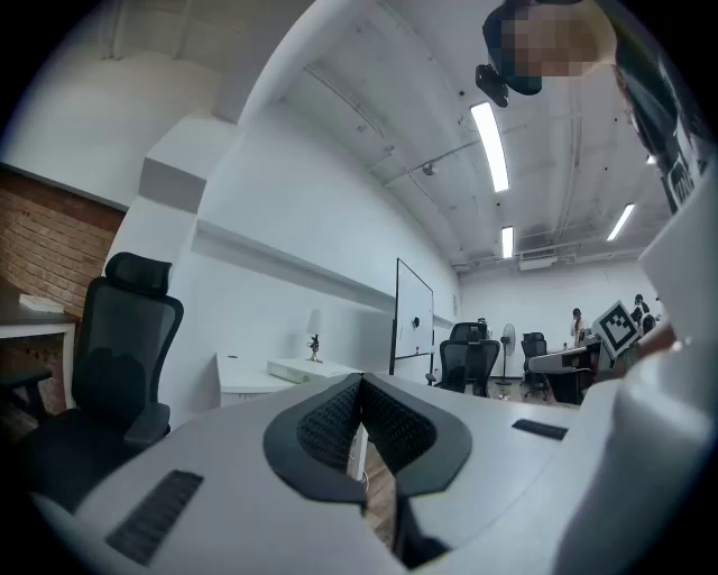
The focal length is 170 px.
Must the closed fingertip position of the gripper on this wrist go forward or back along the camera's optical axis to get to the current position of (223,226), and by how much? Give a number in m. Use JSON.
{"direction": "forward", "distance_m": 0.740}

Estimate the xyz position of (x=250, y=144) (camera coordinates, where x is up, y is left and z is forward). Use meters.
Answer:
(1.144, 0.883, 0.973)

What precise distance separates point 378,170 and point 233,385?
2743 millimetres

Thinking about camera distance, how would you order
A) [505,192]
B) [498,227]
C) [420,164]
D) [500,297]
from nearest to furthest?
[420,164] → [505,192] → [498,227] → [500,297]

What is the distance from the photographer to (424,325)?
208.5 cm

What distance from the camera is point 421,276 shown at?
290.9 centimetres

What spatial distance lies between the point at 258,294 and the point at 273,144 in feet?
4.295

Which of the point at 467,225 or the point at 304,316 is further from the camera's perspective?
the point at 467,225

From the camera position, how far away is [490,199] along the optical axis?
2.619m

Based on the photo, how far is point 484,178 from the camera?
2.220 meters

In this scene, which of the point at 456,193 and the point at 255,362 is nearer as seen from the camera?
the point at 255,362

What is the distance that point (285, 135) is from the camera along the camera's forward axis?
4.004ft

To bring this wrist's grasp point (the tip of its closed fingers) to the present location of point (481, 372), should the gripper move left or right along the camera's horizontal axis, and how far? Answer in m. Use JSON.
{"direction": "right", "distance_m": 1.111}

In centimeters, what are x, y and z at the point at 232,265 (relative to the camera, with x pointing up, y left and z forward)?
(14.5, 87.6, 99.5)

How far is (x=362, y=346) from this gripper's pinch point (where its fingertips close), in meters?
1.806

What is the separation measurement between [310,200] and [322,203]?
0.136 meters

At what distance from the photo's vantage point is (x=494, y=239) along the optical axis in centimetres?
370.3

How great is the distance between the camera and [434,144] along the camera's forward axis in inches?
67.98

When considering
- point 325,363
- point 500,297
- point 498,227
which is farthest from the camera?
point 500,297

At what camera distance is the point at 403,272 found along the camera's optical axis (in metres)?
1.696

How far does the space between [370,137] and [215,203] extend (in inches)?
75.46

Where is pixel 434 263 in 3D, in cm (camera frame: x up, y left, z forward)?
(52.1, -163.8, 356.7)

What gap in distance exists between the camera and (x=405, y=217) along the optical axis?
2.788 m

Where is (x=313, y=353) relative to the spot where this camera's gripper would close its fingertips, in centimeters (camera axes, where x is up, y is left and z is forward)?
(-42.2, 34.6, 103.2)

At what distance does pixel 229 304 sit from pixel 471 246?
515.9cm

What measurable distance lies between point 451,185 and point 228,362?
11.905 ft
